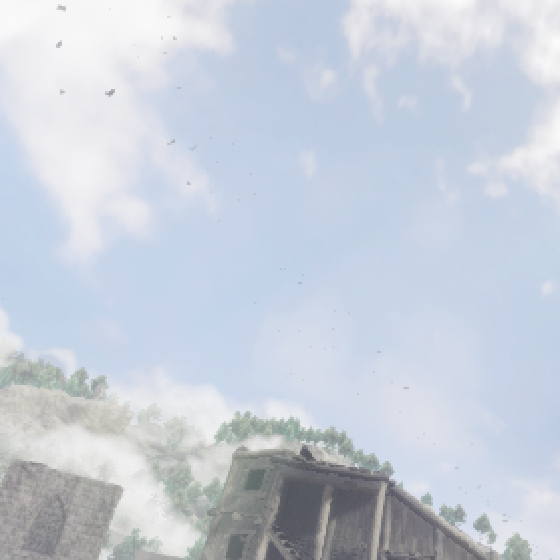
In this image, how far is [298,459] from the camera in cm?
2786

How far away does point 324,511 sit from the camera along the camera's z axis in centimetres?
2663

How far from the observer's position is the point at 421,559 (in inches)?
1047

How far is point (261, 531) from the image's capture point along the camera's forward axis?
26.7 m

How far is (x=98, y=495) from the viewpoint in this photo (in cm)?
3741

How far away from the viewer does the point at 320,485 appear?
27443 mm

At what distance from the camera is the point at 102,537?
3647cm

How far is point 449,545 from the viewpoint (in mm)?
26791

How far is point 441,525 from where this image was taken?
27156mm
